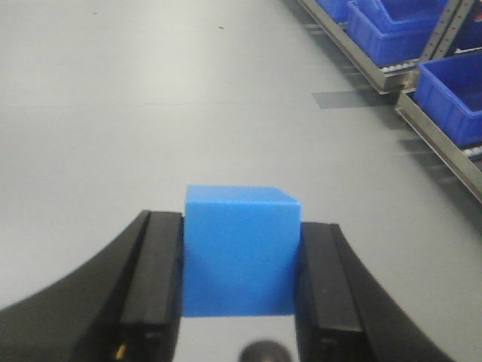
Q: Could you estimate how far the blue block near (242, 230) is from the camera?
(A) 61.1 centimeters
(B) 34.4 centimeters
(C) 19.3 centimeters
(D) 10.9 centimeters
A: (D) 10.9 centimeters
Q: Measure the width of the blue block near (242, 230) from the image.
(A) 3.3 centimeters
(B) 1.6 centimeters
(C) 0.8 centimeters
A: (A) 3.3 centimeters
